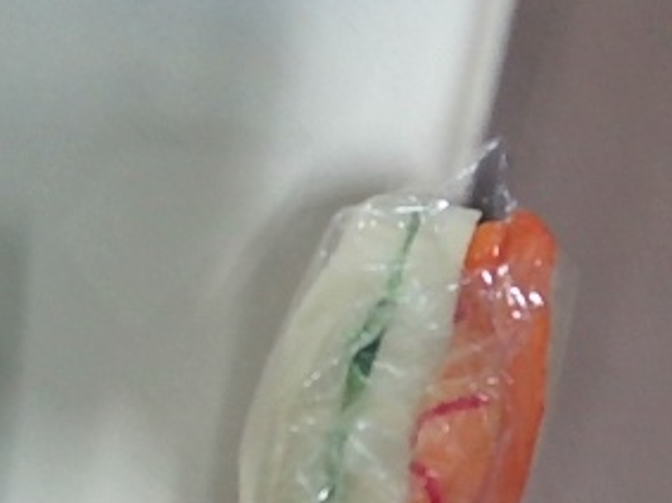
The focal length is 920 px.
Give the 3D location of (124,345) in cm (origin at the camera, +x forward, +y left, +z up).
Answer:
(21.4, 4.8, -2.2)

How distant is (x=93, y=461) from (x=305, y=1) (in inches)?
4.58

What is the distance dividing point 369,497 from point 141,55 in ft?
0.400

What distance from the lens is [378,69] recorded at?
0.218 metres

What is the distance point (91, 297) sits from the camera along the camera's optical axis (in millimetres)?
213

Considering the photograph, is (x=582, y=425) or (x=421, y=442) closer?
(x=421, y=442)

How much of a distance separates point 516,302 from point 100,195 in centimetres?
9.9

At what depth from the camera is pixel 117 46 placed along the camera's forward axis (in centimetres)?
21.2

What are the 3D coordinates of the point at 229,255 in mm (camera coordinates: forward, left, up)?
(215, 24, -1)

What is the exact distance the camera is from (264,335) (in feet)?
0.709

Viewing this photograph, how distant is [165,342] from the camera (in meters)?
0.215

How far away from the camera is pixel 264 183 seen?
21.6 cm

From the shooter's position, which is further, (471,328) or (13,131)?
(13,131)

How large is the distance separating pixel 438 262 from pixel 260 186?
0.210ft

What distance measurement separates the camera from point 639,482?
0.229m

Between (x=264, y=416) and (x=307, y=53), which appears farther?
(x=307, y=53)

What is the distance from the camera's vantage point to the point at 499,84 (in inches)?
8.73

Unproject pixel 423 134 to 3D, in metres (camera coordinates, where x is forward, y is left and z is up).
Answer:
(0.219, -0.021, 0.027)

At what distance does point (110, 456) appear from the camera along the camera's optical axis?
0.214 m

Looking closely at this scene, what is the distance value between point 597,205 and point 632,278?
2.1 centimetres

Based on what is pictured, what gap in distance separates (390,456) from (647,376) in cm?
11.5
